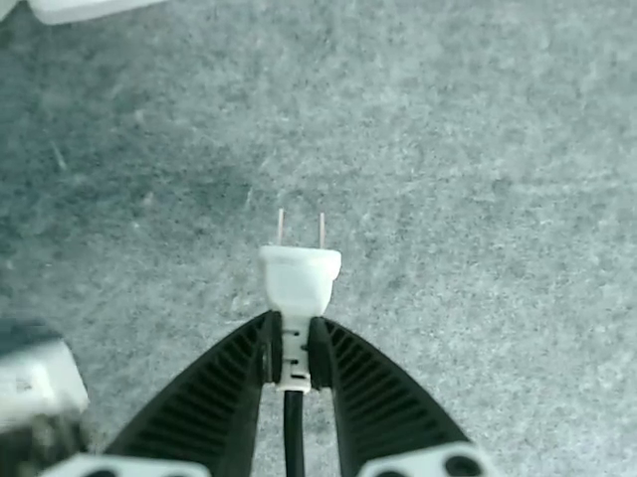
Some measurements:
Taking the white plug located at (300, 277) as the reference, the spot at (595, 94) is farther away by 2.1 inches.
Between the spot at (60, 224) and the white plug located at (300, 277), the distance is 4.2 inches.
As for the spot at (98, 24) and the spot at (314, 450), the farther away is the spot at (314, 450).
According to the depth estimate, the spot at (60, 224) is 6.8 inches from the camera.
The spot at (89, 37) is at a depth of 6.5 inches.
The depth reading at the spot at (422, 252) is 7.3 inches.
